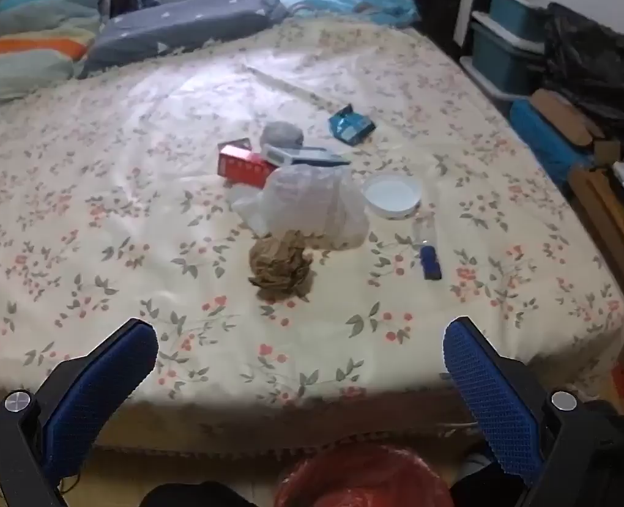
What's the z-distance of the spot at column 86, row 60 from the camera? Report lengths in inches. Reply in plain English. In this image, the depth of the spot at column 86, row 60 is roughly 35.8in.
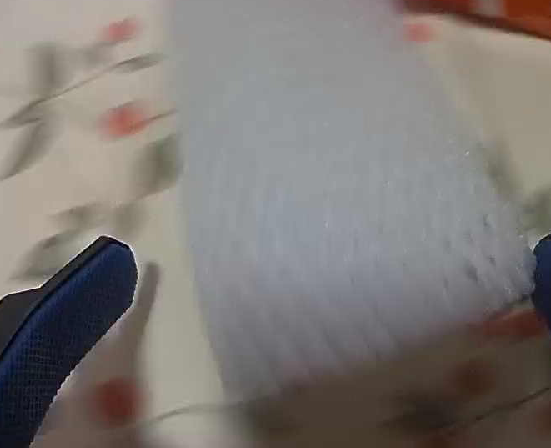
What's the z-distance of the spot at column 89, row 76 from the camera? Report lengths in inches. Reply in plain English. In this image, the depth of the spot at column 89, row 76 is roughly 5.8in.
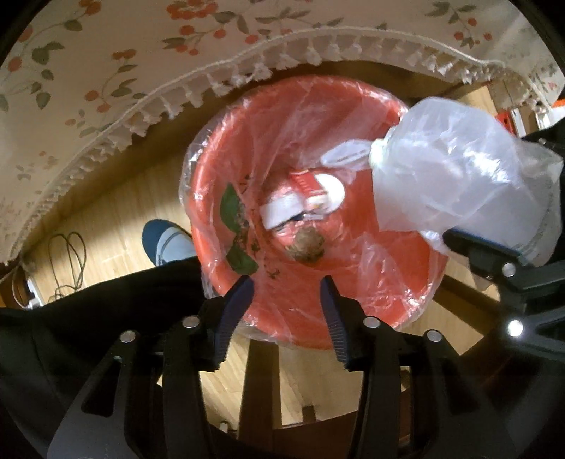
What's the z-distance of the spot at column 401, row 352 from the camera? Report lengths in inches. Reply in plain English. In this image, the depth of the spot at column 401, row 352 is roughly 2.4in.
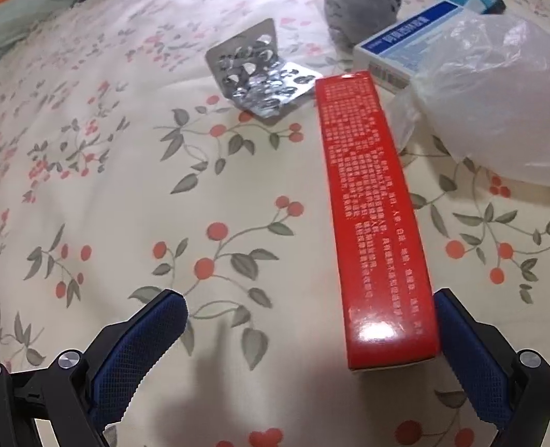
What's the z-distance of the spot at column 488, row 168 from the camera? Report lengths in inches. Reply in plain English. In this image, the depth of the spot at column 488, row 168 is roughly 5.4in.
